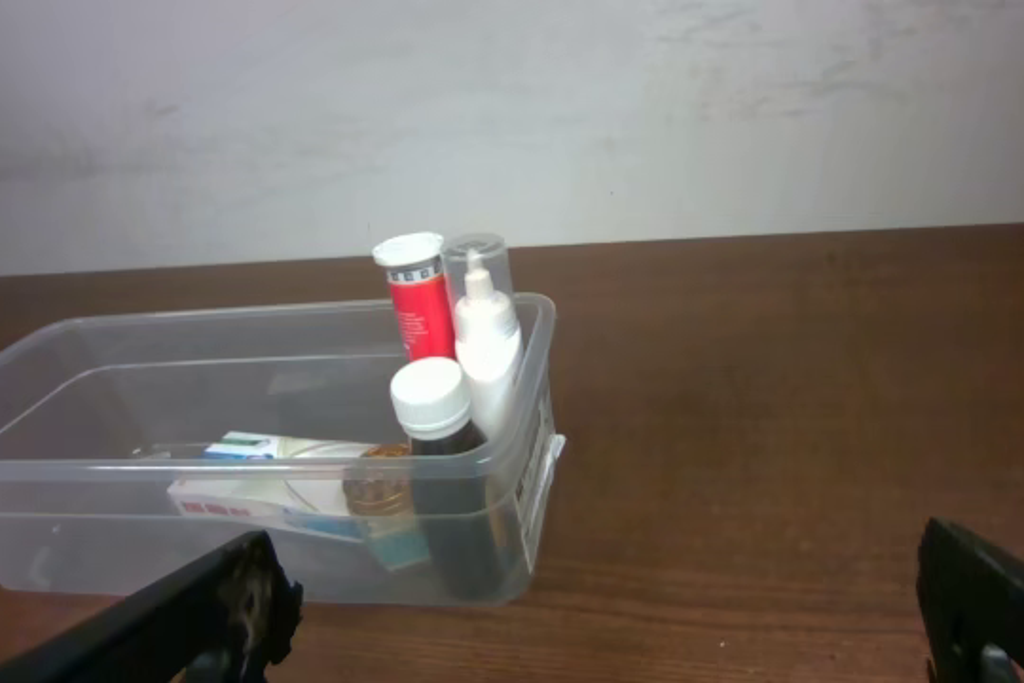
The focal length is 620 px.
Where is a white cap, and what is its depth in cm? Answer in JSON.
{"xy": [431, 397], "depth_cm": 26.8}
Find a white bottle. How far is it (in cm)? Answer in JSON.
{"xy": [486, 325], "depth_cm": 29.1}
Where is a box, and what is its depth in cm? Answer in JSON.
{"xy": [114, 391], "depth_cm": 40.4}
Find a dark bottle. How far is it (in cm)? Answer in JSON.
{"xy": [459, 524], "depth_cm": 26.2}
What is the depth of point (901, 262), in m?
0.52
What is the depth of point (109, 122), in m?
0.65
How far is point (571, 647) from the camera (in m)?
0.27
